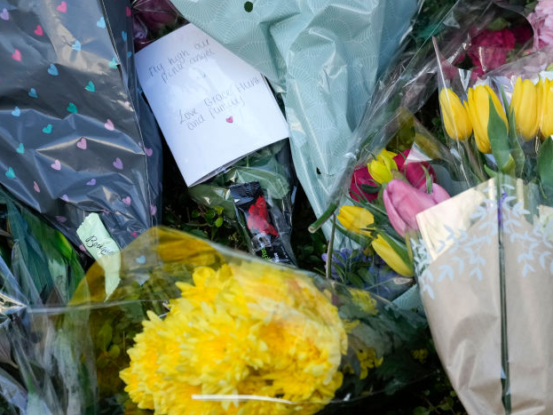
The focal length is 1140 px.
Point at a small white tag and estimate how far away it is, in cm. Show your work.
Location: (101, 250)
Opposite edges: (88, 216), (115, 287)
Apparent size = sqrt((115 - 88)^2 + (287 - 216)^2) = 76 px
True size: about 7.1 cm
Distance = focal length * true size / apparent size = 1140 * 7.1 / 76 = 106.5 cm
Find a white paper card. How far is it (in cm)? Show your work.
Location: (207, 101)
Opposite edges: (155, 41), (248, 152)
Apparent size = sqrt((248 - 155)^2 + (152 - 41)^2) = 145 px
True size: about 14.3 cm
Distance = focal length * true size / apparent size = 1140 * 14.3 / 145 = 112.4 cm
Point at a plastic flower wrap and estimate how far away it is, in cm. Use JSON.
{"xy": [279, 7], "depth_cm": 108.1}
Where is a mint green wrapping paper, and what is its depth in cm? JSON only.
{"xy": [305, 44], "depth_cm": 109.0}
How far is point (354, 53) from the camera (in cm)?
110.1
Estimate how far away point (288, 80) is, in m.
1.105
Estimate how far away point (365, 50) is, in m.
1.104
